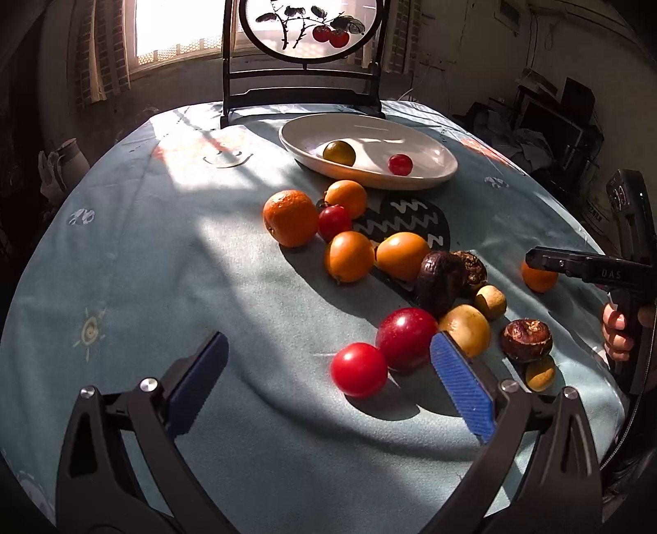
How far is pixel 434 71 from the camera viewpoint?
1003 millimetres

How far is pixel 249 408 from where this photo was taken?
119 millimetres

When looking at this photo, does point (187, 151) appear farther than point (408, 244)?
Yes

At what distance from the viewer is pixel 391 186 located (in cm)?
25.7

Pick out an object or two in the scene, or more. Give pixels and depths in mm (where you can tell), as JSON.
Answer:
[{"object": "larger red fruit", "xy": [407, 338], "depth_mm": 126}, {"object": "white plate", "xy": [435, 173]}, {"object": "greenish tomato", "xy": [339, 153], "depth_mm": 266}, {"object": "small red tomato", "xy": [400, 164], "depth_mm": 289}]

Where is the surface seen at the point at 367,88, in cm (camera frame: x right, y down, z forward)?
(9.8, -43.6, 52.7)

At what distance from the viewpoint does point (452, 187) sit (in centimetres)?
31.5

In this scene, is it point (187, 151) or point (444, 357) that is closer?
point (444, 357)

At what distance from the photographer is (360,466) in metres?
0.10

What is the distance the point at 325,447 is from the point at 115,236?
0.866 ft

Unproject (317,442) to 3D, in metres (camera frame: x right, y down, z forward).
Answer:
(-0.006, 0.097, 0.109)

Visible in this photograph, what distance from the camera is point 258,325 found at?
0.16m

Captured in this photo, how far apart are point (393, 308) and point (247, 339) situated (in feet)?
0.34

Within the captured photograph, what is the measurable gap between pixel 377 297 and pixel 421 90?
1373 mm

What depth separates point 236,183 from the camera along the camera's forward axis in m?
0.27

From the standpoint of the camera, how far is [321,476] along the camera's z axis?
0.312ft

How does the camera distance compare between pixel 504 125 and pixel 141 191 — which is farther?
pixel 504 125

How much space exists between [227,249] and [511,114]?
1.84 meters
